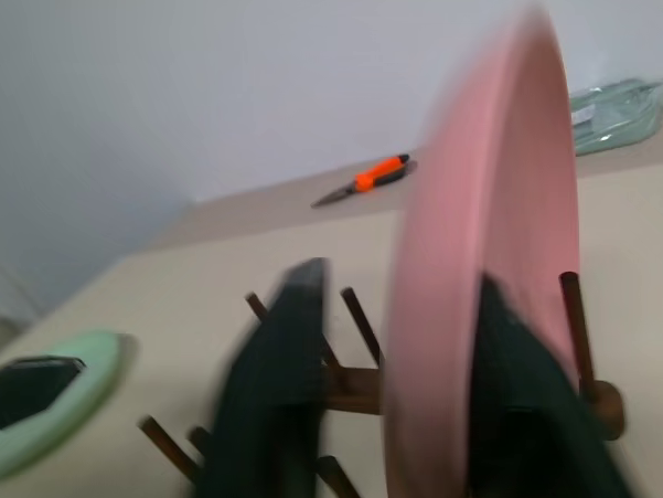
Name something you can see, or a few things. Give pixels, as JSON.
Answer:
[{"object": "plate", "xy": [481, 257]}]

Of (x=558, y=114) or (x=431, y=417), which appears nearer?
(x=431, y=417)

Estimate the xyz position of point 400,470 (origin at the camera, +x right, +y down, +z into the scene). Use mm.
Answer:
(11, 35, 68)

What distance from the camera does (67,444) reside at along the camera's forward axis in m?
0.403

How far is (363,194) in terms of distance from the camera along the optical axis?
628 millimetres

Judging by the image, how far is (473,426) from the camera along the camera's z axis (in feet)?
0.208

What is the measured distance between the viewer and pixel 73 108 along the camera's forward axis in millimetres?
889

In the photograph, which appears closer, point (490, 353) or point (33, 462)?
point (490, 353)

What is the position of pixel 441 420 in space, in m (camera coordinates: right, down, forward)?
(0.016, 0.025, 0.064)

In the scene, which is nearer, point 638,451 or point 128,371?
point 638,451

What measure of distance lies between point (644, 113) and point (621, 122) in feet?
0.101

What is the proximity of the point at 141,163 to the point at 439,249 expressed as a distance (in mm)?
965

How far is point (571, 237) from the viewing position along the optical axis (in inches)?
7.81

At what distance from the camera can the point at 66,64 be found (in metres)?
0.832

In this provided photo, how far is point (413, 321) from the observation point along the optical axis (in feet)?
0.222

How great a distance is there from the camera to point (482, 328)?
0.067 meters

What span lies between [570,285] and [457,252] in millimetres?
136

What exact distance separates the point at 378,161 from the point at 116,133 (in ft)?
1.829
